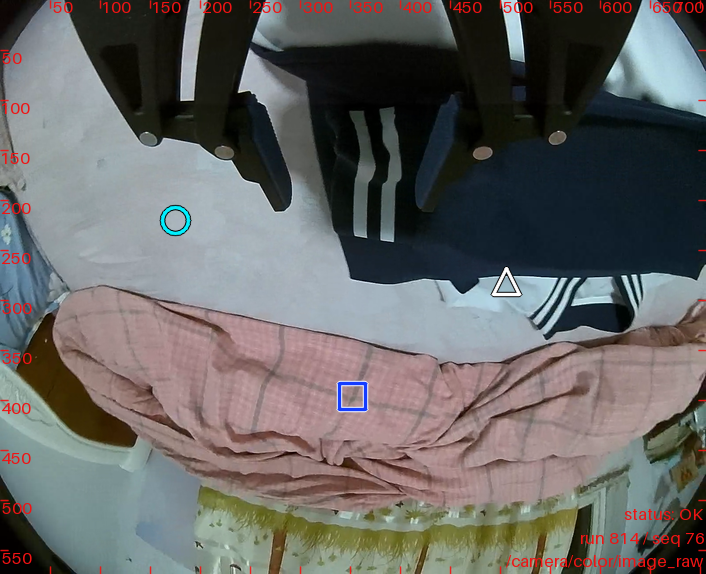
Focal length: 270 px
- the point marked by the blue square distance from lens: 325 mm.
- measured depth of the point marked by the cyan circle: 247 mm.
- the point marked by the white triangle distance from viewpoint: 231 mm.
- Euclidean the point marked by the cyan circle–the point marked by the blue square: 301 mm.
